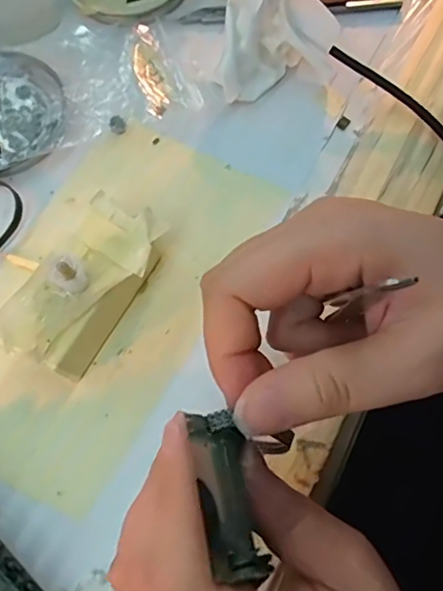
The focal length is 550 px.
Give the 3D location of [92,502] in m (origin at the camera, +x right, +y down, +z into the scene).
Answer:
(-0.057, 0.094, 0.270)

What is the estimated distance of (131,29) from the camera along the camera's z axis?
34.0 centimetres

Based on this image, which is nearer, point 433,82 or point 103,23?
point 433,82

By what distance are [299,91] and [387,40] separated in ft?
0.22

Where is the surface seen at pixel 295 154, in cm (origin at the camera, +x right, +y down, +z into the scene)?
(4.4, -8.2, 31.3)

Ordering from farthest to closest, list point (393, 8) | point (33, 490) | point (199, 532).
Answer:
point (393, 8)
point (33, 490)
point (199, 532)

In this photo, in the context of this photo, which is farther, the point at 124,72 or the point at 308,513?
the point at 124,72

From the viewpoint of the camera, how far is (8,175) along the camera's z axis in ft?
1.05

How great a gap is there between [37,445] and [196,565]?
0.16m

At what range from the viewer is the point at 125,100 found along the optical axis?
32.1cm

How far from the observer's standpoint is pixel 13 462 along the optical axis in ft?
0.91

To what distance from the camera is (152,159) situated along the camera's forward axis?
318 mm

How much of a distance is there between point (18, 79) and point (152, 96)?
8.2cm

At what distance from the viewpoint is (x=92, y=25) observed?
345 mm

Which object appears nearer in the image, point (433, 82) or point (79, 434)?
point (79, 434)

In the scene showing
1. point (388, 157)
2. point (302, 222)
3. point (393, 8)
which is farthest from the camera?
point (393, 8)

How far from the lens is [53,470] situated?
0.28 m

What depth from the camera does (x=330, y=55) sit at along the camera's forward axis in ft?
1.00

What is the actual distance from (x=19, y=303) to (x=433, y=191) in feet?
0.72

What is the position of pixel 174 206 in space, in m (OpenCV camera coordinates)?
(-0.024, -0.049, 0.310)

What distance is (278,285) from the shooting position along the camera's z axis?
169 mm

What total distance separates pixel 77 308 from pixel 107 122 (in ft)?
0.39

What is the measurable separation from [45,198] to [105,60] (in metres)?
0.09
